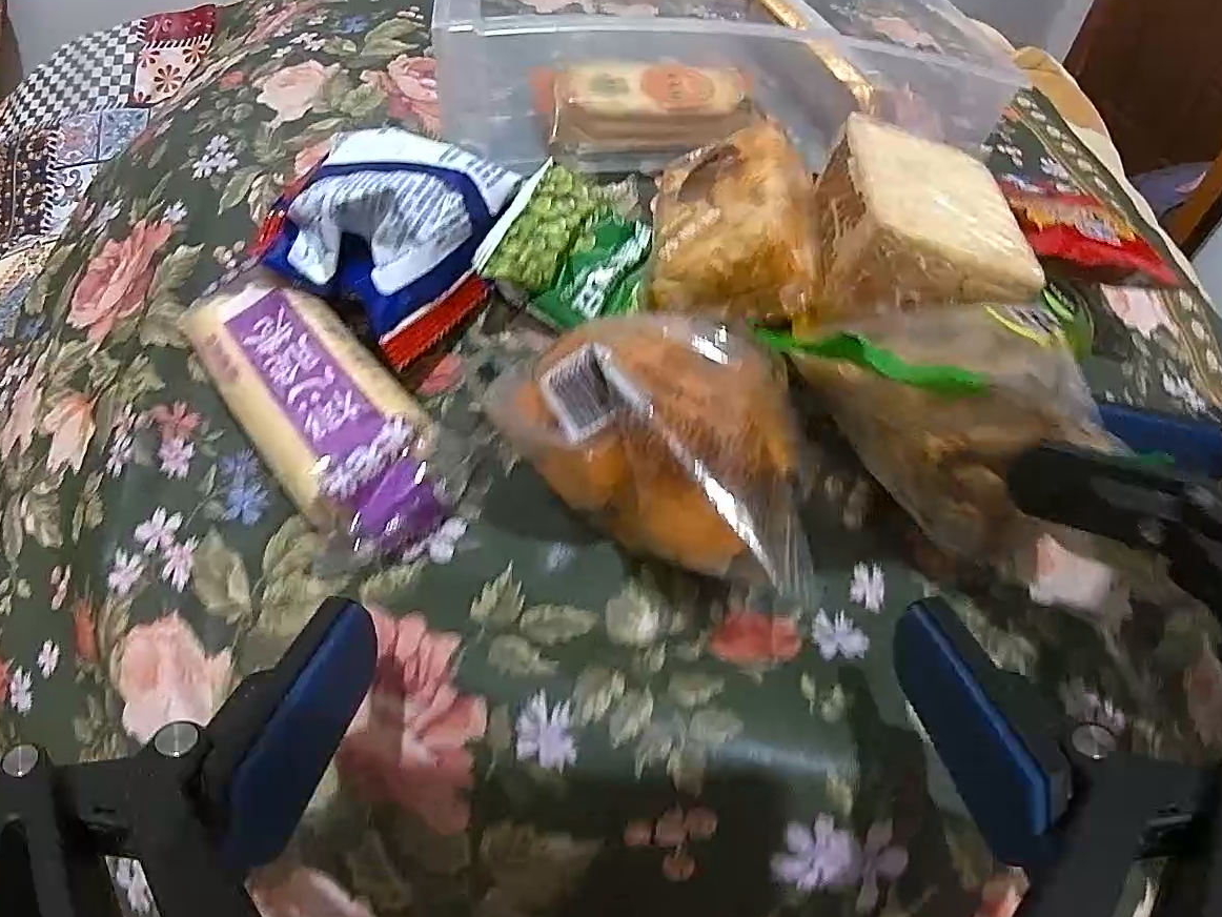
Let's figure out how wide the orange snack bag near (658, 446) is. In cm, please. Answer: Around 6.9 centimeters
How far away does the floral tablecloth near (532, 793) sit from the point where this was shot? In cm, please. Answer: Around 12.1 centimeters
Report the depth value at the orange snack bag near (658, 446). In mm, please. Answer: Around 136 millimeters
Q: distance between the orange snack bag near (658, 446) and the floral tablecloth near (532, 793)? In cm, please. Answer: Around 8.0 centimeters
